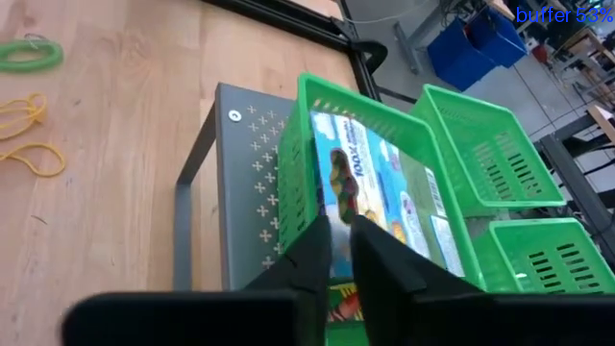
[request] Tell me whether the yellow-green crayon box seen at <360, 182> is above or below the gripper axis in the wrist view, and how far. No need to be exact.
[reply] up by 3 millimeters
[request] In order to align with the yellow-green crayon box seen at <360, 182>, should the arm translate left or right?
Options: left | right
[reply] right
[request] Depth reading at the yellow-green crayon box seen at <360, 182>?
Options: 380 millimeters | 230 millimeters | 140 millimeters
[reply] 140 millimeters
